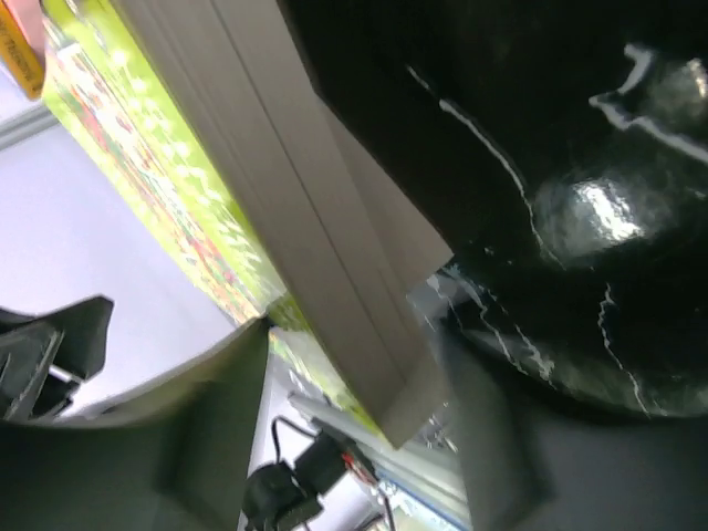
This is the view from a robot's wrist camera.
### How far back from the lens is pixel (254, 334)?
Somewhere near 5.1 inches.

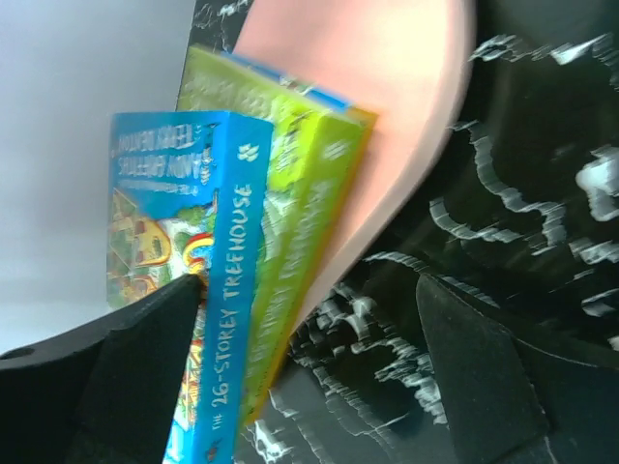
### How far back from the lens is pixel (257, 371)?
Somewhere near 7.2 inches.

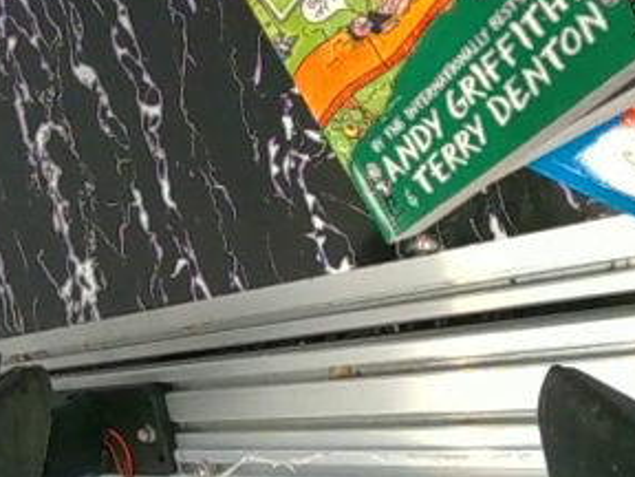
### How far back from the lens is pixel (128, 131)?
Somewhere near 23.7 inches.

